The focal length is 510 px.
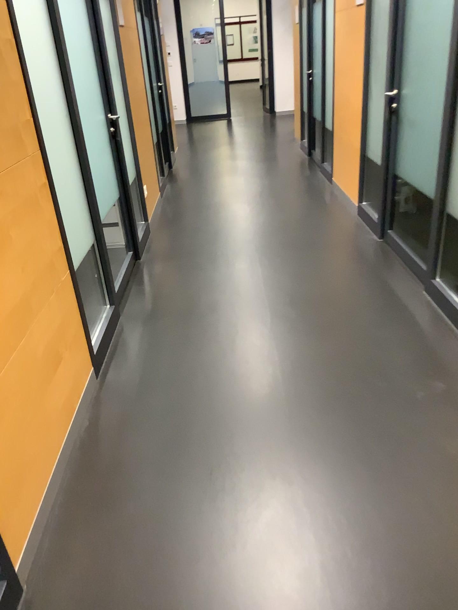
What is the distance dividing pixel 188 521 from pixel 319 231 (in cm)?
286

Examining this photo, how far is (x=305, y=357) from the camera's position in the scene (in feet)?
8.04

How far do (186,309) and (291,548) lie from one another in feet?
5.51

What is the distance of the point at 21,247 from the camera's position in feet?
5.48

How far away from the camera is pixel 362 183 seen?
4.19 metres

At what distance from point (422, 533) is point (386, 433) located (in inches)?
17.5

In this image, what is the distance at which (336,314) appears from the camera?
9.19 ft

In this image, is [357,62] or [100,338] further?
[357,62]

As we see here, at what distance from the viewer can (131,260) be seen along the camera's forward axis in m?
3.70

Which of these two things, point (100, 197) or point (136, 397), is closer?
point (136, 397)

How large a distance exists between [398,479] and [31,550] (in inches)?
48.0

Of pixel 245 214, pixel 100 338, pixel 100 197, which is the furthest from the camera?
pixel 245 214

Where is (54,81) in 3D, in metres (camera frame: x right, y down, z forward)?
(-0.74, -0.94, 2.18)

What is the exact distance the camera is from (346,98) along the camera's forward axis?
4176 millimetres

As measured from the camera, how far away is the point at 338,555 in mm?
1503

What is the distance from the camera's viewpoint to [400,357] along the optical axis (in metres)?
2.38

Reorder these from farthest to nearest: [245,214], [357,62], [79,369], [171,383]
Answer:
[245,214]
[357,62]
[171,383]
[79,369]

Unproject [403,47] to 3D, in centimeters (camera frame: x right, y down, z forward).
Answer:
(109, -156, 316)

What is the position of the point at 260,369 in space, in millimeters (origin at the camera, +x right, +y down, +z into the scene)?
(152, 336, 2395)

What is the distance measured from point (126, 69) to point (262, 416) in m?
3.02

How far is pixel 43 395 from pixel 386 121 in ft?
9.20

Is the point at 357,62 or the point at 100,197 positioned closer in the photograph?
the point at 100,197

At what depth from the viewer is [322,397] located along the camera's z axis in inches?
85.5
